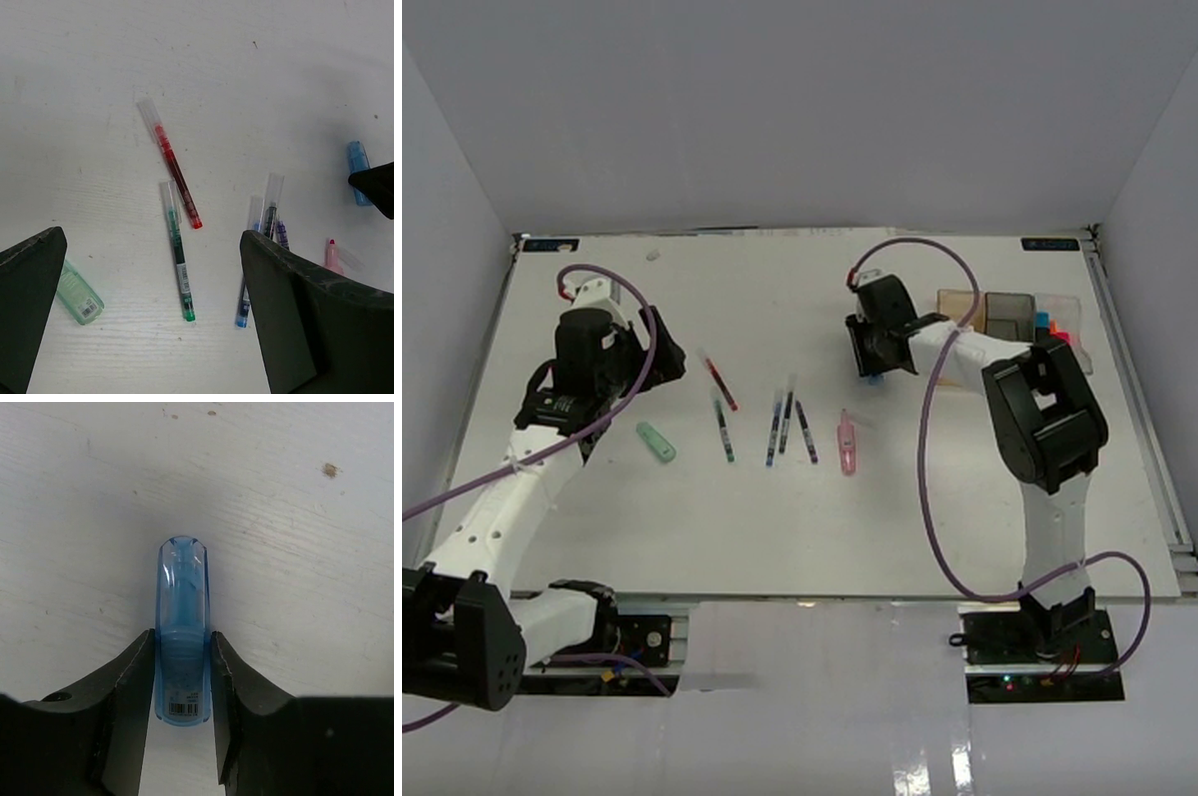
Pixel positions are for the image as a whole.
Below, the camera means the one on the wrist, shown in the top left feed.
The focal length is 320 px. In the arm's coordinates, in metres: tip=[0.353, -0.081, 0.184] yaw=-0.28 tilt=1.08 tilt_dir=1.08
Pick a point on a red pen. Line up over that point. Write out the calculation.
Red pen: at (173, 173)
Going straight down, the gripper lands at: (95, 242)
Gap right in the picture ≈ 0.075 m
Gap up in the picture ≈ 0.071 m
Picture right, in the arm's axes = (cos(yaw), sin(yaw)) = (cos(-0.28), sin(-0.28)) = (0.961, -0.276)
Picture up, in the arm's axes = (-sin(yaw), cos(yaw)) = (0.276, 0.961)
Move = gap right × picture right + gap up × picture up = 0.075 × (0.961, -0.276) + 0.071 × (0.276, 0.961) = (0.092, 0.048) m
Goal = tip + move = (0.353, -0.081) + (0.092, 0.048) = (0.445, -0.033) m
Distance to move = √(0.092² + 0.048²) = 0.104 m
Lined up to begin with (within 0.02 m)? 0.104 ≥ 0.02, so no
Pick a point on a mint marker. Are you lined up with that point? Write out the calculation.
Mint marker: at (79, 294)
Going straight down, the gripper lands at: (95, 242)
Gap right in the picture ≈ -0.015 m
Gap up in the picture ≈ -0.045 m
Picture right, in the arm's axes = (cos(yaw), sin(yaw)) = (cos(-0.28), sin(-0.28)) = (0.961, -0.276)
Picture up, in the arm's axes = (-sin(yaw), cos(yaw)) = (0.276, 0.961)
Move = gap right × picture right + gap up × picture up = -0.015 × (0.961, -0.276) + (-0.045) × (0.276, 0.961) = (-0.027, -0.039) m
Goal = tip + move = (0.353, -0.081) + (-0.027, -0.039) = (0.326, -0.120) m
Distance to move = √((-0.027)² + (-0.039)²) = 0.047 m
Lined up (within 0.02 m)? 0.047 ≥ 0.02, so no
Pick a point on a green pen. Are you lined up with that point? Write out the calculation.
Green pen: at (177, 256)
Going straight down, the gripper lands at: (95, 242)
Gap right in the picture ≈ 0.080 m
Gap up in the picture ≈ -0.013 m
Picture right, in the arm's axes = (cos(yaw), sin(yaw)) = (cos(-0.28), sin(-0.28)) = (0.961, -0.276)
Picture up, in the arm's axes = (-sin(yaw), cos(yaw)) = (0.276, 0.961)
Move = gap right × picture right + gap up × picture up = 0.080 × (0.961, -0.276) + (-0.013) × (0.276, 0.961) = (0.073, -0.035) m
Goal = tip + move = (0.353, -0.081) + (0.073, -0.035) = (0.426, -0.116) m
Distance to move = √(0.073² + (-0.035)²) = 0.081 m
Lined up (within 0.02 m)? 0.081 ≥ 0.02, so no
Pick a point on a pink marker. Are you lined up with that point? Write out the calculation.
Pink marker: at (333, 254)
Going straight down, the gripper lands at: (95, 242)
Gap right in the picture ≈ 0.285 m
Gap up in the picture ≈ -0.014 m
Picture right, in the arm's axes = (cos(yaw), sin(yaw)) = (cos(-0.28), sin(-0.28)) = (0.961, -0.276)
Picture up, in the arm's axes = (-sin(yaw), cos(yaw)) = (0.276, 0.961)
Move = gap right × picture right + gap up × picture up = 0.285 × (0.961, -0.276) + (-0.014) × (0.276, 0.961) = (0.270, -0.092) m
Goal = tip + move = (0.353, -0.081) + (0.270, -0.092) = (0.623, -0.173) m
Distance to move = √(0.270² + (-0.092)²) = 0.285 m
Lined up (within 0.02 m)? 0.285 ≥ 0.02, so no
